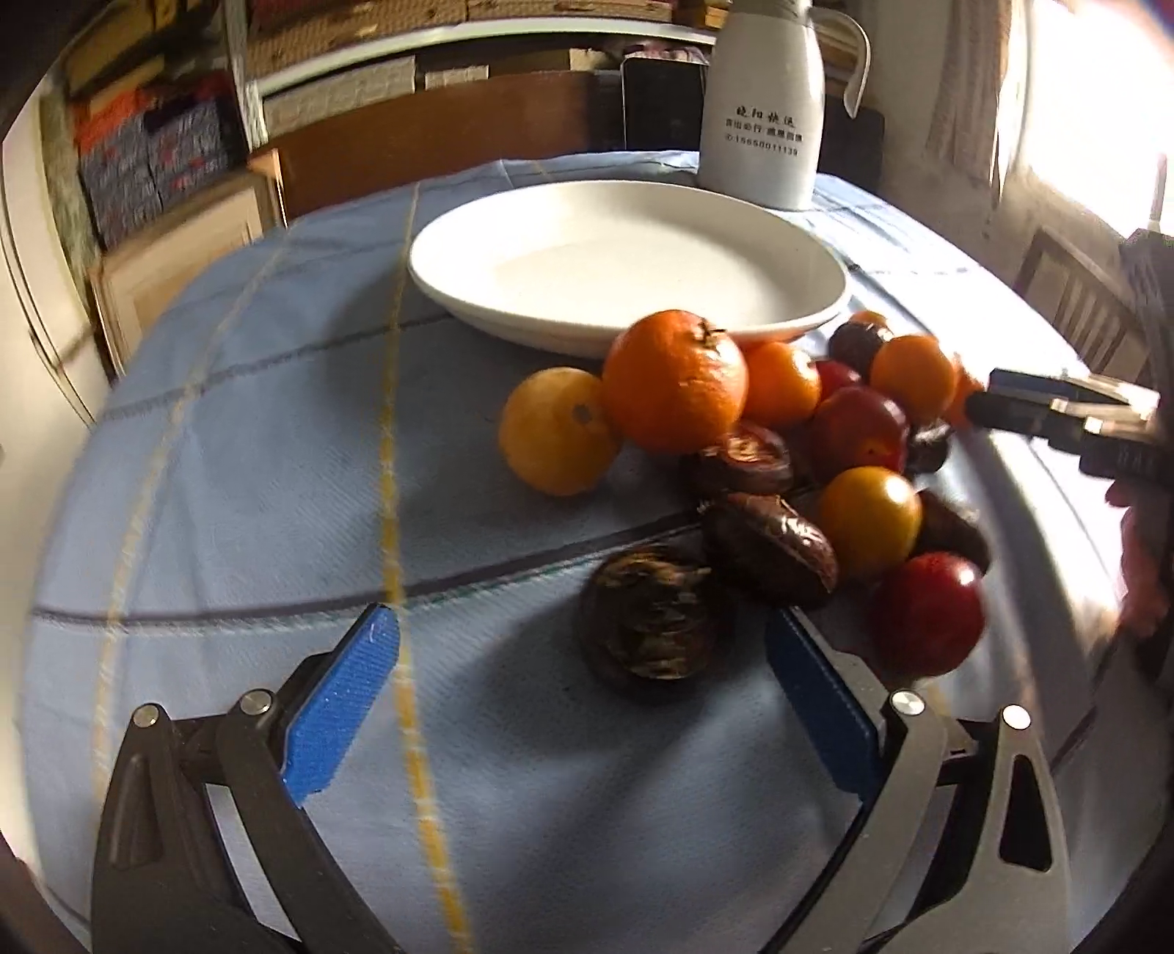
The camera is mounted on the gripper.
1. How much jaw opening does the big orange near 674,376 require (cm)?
roughly 4.2 cm
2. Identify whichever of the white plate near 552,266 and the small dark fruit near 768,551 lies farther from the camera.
the white plate
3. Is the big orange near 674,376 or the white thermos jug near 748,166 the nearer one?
the big orange
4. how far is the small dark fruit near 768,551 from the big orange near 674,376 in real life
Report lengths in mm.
roughly 52 mm
